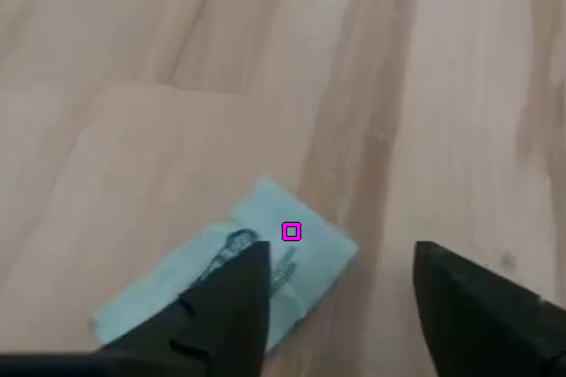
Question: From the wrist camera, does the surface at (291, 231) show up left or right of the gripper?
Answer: left

